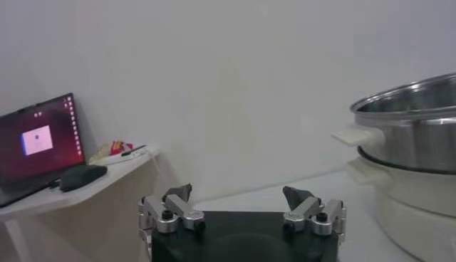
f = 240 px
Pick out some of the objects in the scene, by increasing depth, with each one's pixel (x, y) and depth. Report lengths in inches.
1. white electric steamer pot: [404, 137]; 11.0 in
2. black computer mouse: [74, 178]; 17.8 in
3. black laptop: [39, 142]; 29.7 in

